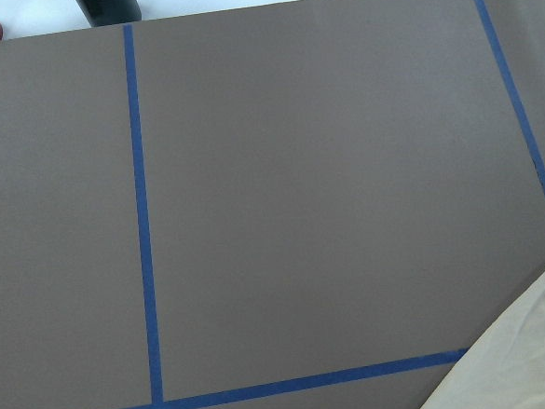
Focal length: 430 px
For the spot at pixel x=140, y=378 versus the spot at pixel x=473, y=162, closer to the camera is the spot at pixel x=140, y=378.
The difference in camera distance, the spot at pixel x=342, y=165 minus the spot at pixel x=135, y=383, is 0.062 m.
The depth at the cuff at x=527, y=378 is 0.376 m.
The camera is separated from the spot at pixel x=82, y=278 by 0.404 m.
The photo places the spot at pixel x=120, y=212 at a depth of 0.423 m.
The z-distance from the camera to the spot at pixel x=160, y=235 is 0.417 m.
Going straight from the spot at pixel x=82, y=278 to the cuff at x=527, y=378 covers 0.412 m.
A string stretched from the spot at pixel x=473, y=162 to the spot at pixel x=160, y=235 would measure 0.322 m.
